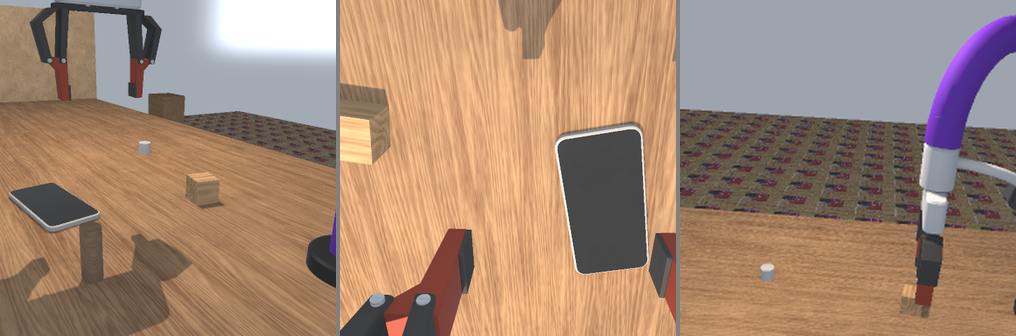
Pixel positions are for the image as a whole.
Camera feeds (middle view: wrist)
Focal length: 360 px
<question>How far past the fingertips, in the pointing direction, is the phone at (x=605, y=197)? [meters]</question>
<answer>0.159 m</answer>
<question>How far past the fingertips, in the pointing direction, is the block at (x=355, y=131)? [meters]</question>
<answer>0.128 m</answer>
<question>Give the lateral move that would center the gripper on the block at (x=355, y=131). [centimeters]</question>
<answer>left by 15.3 cm</answer>
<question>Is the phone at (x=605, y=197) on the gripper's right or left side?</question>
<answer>right</answer>
